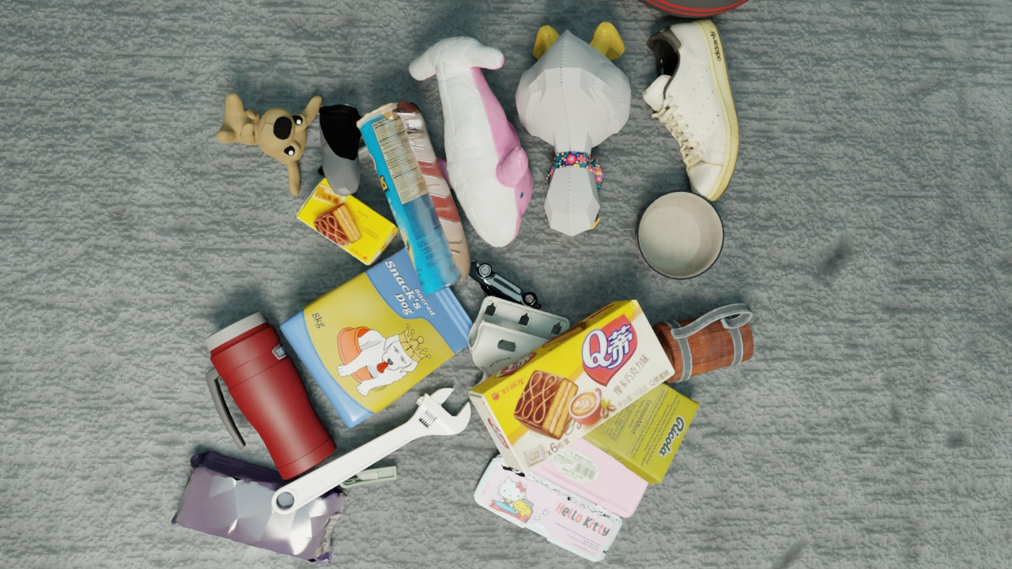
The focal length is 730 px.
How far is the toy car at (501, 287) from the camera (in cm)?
95.0
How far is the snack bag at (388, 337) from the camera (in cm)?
91.8
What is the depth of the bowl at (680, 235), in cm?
96.1
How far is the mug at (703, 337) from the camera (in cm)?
94.1
